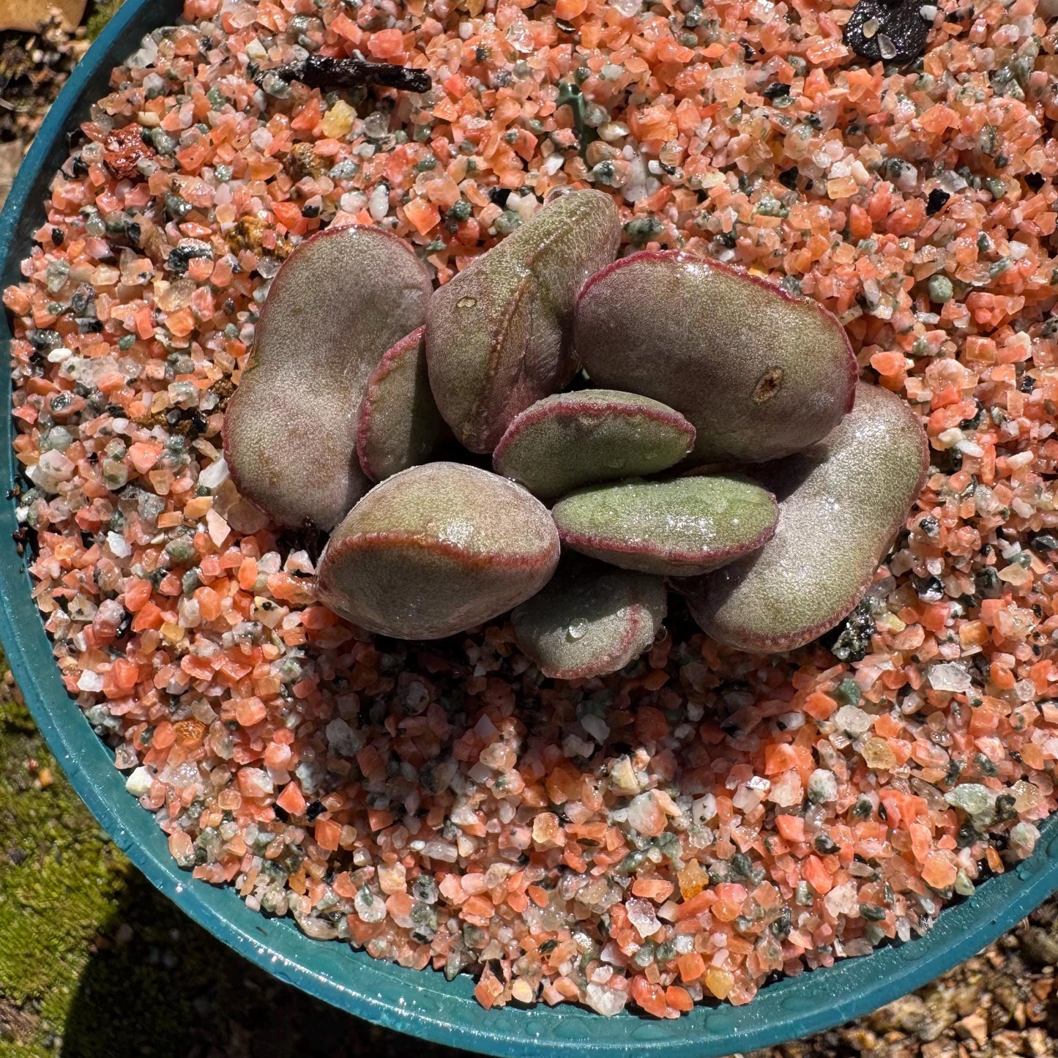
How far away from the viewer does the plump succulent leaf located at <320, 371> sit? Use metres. Approximately 0.154 m
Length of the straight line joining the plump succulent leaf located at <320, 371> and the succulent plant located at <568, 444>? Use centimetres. Approximately 3.0 cm
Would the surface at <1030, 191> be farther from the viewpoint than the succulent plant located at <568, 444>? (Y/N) Y
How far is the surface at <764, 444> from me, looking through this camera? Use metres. Approximately 0.144 m
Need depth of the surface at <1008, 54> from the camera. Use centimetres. Approximately 16.5 cm
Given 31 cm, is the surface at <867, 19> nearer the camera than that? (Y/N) Y
